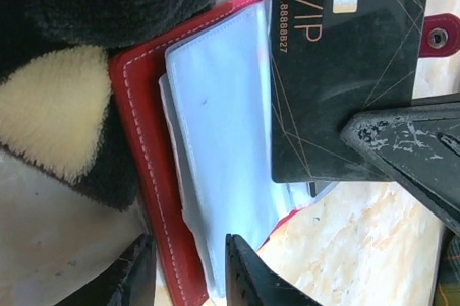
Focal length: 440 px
Input: The black VIP credit card seen at [347, 10] — how far ahead of the fingertips along the approach axis (cm)? Answer in JSON.
Output: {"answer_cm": 7.2}
Input: The black VIP credit card seen at [347, 10] left of the gripper? Answer in JSON.
Output: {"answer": false}
